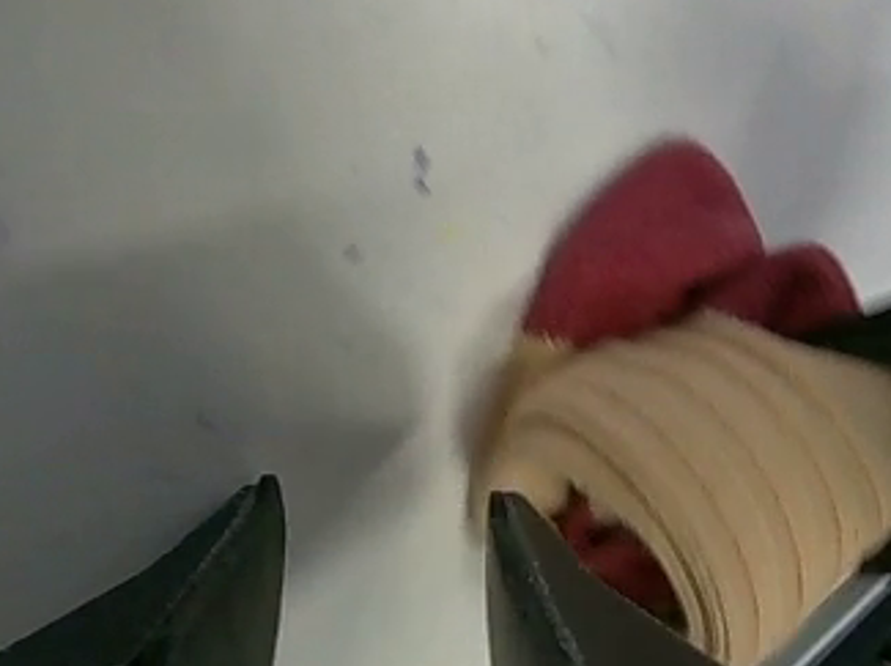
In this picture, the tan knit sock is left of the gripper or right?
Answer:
right
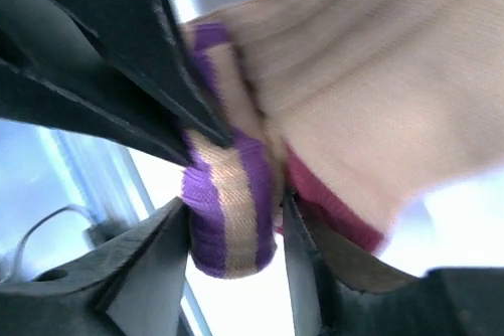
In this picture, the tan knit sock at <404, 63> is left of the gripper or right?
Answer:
right
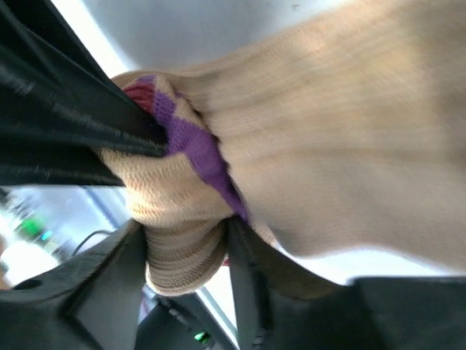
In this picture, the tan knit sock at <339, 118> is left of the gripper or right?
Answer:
right
